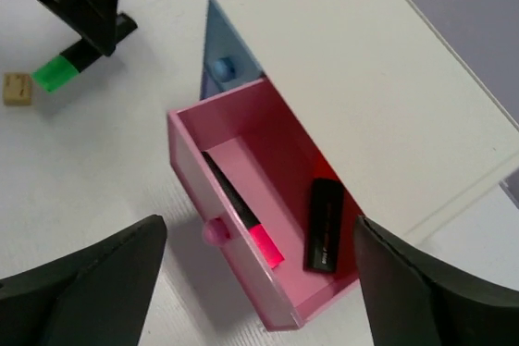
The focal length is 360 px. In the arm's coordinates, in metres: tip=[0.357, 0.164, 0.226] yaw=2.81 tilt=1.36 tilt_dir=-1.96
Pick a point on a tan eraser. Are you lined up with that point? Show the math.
Tan eraser: pixel (18, 82)
Going straight down, the gripper lands at: (210, 301)
Gap right in the picture ≈ -0.208 m
Gap up in the picture ≈ 0.196 m
Picture right, in the arm's axes = (cos(yaw), sin(yaw)) = (cos(2.81), sin(2.81)) = (-0.946, 0.326)
Picture up, in the arm's axes = (-sin(yaw), cos(yaw)) = (-0.326, -0.946)
Move = gap right · picture right + gap up · picture up = -0.208 · (-0.946, 0.326) + 0.196 · (-0.326, -0.946) = (0.133, -0.253) m
Goal = tip + move = (0.357, 0.164) + (0.133, -0.253) = (0.490, -0.089) m
Distance to move = √(0.133² + (-0.253)²) = 0.286 m
Lined up (within 0.02 m)? 0.286 ≥ 0.02, so no
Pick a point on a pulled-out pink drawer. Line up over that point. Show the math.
Pulled-out pink drawer: pixel (250, 132)
Going straight down, the gripper lands at: (210, 301)
Gap right in the picture ≈ 0.015 m
Gap up in the picture ≈ 0.127 m
Picture right, in the arm's axes = (cos(yaw), sin(yaw)) = (cos(2.81), sin(2.81)) = (-0.946, 0.326)
Picture up, in the arm's axes = (-sin(yaw), cos(yaw)) = (-0.326, -0.946)
Move = gap right · picture right + gap up · picture up = 0.015 · (-0.946, 0.326) + 0.127 · (-0.326, -0.946) = (-0.056, -0.115) m
Goal = tip + move = (0.357, 0.164) + (-0.056, -0.115) = (0.301, 0.049) m
Distance to move = √((-0.056)² + (-0.115)²) = 0.128 m
Already lined up (within 0.02 m)? 0.128 ≥ 0.02, so no
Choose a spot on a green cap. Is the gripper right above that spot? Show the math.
Green cap: pixel (58, 70)
Going straight down, the gripper lands at: (210, 301)
Gap right in the picture ≈ -0.156 m
Gap up in the picture ≈ 0.181 m
Picture right, in the arm's axes = (cos(yaw), sin(yaw)) = (cos(2.81), sin(2.81)) = (-0.946, 0.326)
Picture up, in the arm's axes = (-sin(yaw), cos(yaw)) = (-0.326, -0.946)
Move = gap right · picture right + gap up · picture up = -0.156 · (-0.946, 0.326) + 0.181 · (-0.326, -0.946) = (0.089, -0.222) m
Goal = tip + move = (0.357, 0.164) + (0.089, -0.222) = (0.446, -0.058) m
Distance to move = √(0.089² + (-0.222)²) = 0.239 m
Lined up (within 0.02 m)? 0.239 ≥ 0.02, so no
